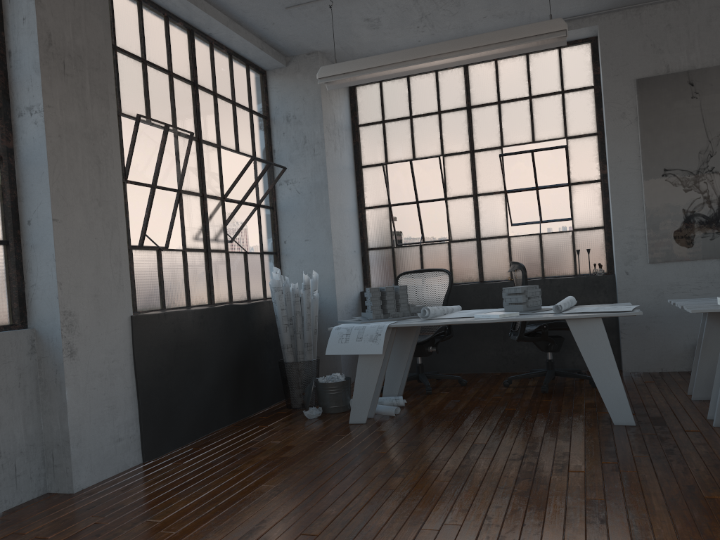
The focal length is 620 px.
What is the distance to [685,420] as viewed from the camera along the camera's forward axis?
12.6 ft

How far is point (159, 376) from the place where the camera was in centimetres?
398

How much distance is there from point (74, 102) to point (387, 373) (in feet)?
9.91

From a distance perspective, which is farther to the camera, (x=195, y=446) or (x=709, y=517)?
(x=195, y=446)

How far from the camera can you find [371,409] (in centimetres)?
458

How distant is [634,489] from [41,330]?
9.99ft

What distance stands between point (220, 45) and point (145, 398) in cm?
321

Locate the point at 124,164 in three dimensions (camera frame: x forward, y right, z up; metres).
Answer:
(4.19, -1.59, 0.83)

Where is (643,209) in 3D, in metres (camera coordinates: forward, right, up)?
(5.58, 2.54, 0.70)

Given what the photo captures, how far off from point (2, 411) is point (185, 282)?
1831 mm

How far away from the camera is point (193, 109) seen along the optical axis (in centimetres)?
502

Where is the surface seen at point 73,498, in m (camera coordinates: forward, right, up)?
(3.21, -1.47, -1.09)

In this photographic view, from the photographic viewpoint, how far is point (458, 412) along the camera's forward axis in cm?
455

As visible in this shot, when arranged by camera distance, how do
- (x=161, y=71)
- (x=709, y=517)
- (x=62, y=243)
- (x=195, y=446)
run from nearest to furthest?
(x=709, y=517), (x=62, y=243), (x=195, y=446), (x=161, y=71)

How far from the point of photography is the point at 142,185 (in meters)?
4.36

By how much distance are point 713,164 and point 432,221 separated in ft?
8.61

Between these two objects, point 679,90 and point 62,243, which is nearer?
point 62,243

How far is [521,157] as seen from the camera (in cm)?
596

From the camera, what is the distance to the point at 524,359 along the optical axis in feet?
20.1

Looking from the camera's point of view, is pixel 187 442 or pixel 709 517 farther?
pixel 187 442

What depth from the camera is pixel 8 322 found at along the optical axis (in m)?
3.29

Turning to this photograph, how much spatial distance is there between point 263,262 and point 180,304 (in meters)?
1.36

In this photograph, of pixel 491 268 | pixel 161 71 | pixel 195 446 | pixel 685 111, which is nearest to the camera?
pixel 195 446
